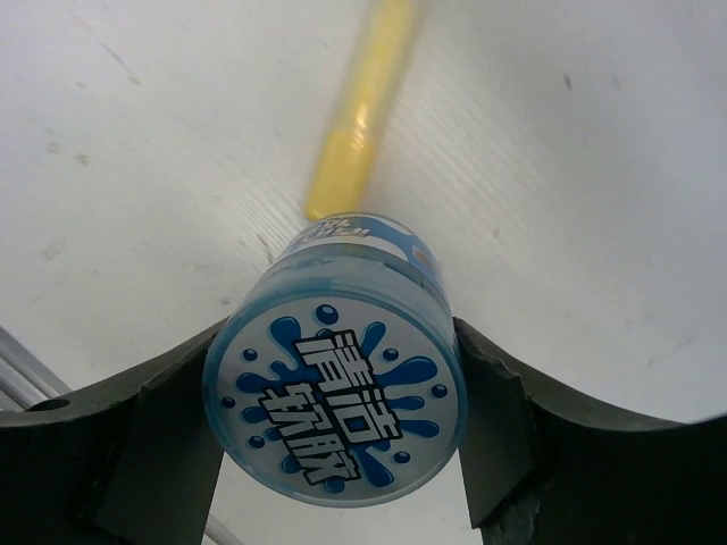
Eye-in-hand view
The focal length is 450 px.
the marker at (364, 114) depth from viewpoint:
201 mm
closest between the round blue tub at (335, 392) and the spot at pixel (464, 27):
The round blue tub at (335, 392)
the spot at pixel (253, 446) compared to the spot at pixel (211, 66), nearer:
The spot at pixel (253, 446)
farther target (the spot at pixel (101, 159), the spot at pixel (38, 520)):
The spot at pixel (101, 159)
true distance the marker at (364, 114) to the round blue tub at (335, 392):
138 mm
